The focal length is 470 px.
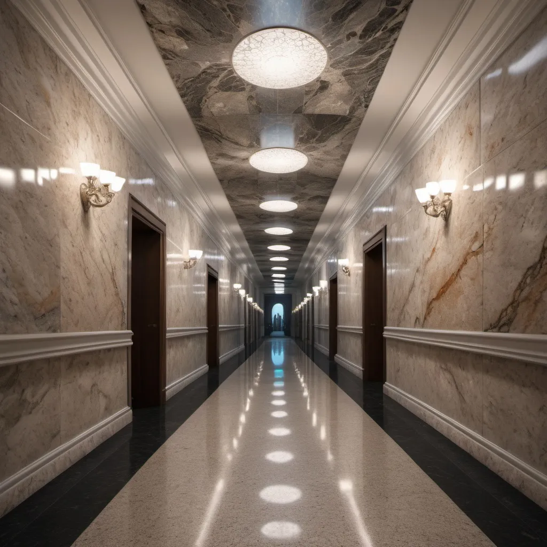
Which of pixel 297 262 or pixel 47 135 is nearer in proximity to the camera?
pixel 47 135

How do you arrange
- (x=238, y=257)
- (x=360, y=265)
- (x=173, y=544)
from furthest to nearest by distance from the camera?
(x=238, y=257), (x=360, y=265), (x=173, y=544)

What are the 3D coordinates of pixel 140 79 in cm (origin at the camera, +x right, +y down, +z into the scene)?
(-130, -190, 465)

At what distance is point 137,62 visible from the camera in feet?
14.2

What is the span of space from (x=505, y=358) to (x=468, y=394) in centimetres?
81

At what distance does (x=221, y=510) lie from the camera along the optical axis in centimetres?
284

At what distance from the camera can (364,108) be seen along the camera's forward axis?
17.6 feet

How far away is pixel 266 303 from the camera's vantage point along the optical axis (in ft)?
132

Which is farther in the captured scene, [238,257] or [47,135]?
[238,257]

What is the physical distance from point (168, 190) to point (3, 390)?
16.0 feet

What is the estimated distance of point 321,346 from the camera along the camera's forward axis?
682 inches

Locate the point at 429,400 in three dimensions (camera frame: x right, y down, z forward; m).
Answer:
(1.73, 1.41, 5.26)

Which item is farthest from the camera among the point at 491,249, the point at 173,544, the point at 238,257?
the point at 238,257

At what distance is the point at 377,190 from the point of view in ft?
25.9

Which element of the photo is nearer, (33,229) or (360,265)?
(33,229)

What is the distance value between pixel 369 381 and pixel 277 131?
5099mm

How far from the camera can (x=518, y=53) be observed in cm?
333

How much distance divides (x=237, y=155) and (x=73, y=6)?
3592mm

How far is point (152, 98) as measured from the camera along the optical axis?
503 centimetres

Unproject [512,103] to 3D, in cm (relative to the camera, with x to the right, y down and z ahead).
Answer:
(172, -122, 341)

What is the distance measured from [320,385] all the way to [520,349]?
5361 mm

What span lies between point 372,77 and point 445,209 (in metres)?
1.48

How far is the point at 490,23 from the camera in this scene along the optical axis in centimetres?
353
